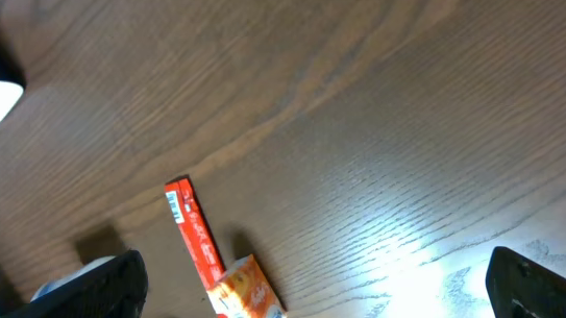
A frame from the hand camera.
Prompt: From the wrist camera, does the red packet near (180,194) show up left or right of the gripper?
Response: left

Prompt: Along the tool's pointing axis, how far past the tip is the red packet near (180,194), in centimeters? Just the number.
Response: 21.8

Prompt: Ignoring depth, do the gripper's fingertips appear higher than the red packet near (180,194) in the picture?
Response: no

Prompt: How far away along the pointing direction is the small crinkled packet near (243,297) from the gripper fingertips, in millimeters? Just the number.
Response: 146

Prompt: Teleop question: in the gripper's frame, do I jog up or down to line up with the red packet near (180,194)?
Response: down

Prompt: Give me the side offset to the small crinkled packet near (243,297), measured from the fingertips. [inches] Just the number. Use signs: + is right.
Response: -2.4

